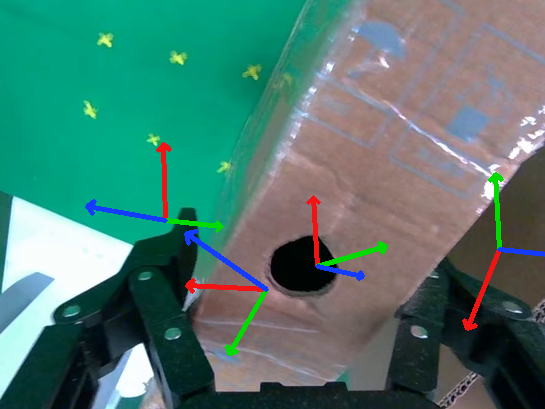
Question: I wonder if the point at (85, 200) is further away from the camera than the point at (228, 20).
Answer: Yep

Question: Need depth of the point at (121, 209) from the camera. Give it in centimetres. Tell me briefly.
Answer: The range from the camera to the point at (121, 209) is 38.6cm.

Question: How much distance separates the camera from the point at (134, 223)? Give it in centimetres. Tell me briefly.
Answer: From where the picture was taken, the point at (134, 223) is about 39.1cm away.

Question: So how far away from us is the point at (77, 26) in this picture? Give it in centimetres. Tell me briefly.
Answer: The camera sees the point at (77, 26) at a depth of 30.4cm.

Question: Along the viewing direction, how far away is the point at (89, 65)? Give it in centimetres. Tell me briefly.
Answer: In this image, the depth of the point at (89, 65) is roughly 31.8cm.

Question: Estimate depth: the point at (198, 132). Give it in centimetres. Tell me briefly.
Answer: The camera is separated from the point at (198, 132) by 33.6cm.

